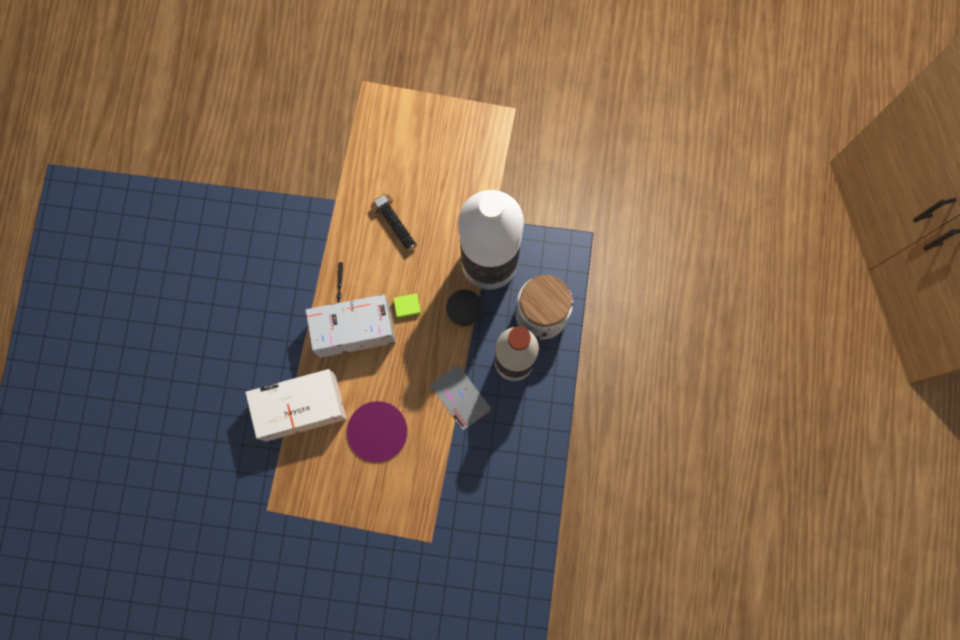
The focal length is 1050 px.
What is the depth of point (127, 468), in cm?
158.1
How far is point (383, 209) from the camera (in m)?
1.629
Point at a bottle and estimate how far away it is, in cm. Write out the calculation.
Position in the image: (515, 353)
Edge pixels: (495, 353), (537, 353)
Size in the image = 537 − 495 = 42 px
Real size ≈ 5.8 cm
Depth = focal length × real size ÷ size in the image = 1050 × 5.8 ÷ 42 = 145.0 cm
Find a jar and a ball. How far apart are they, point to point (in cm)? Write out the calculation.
Jar: pixel (544, 306), depth ≈ 150.7 cm
Ball: pixel (464, 307), depth ≈ 156.6 cm
Offset across the image ≈ 11.6 cm
Depth offset = 156.6 − 150.7 = 5.9 cm
Straight-line distance = √(offset across the image² + depth offset²) = √(11.6² + 5.9²) = 13.0 cm
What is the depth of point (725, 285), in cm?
245.6
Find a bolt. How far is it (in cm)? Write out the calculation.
Position in the image: (393, 220)
Edge pixels: (378, 197), (412, 249)
Size in the image = √((412 − 378)² + (249 − 197)²) = 62 px
Real size ≈ 9.6 cm
Depth = focal length × real size ÷ size in the image = 1050 × 9.6 ÷ 62 = 162.6 cm
